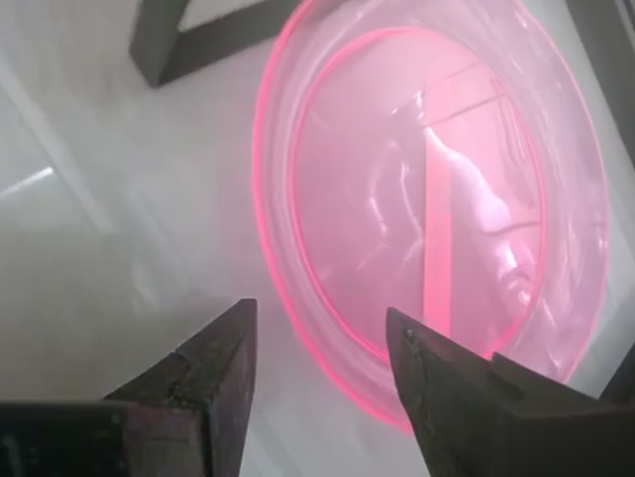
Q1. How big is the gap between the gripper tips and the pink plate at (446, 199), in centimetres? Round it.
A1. 7

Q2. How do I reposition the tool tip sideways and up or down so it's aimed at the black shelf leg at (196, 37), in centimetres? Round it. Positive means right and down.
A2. -3, -7

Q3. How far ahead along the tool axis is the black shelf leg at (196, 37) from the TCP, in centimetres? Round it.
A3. 3

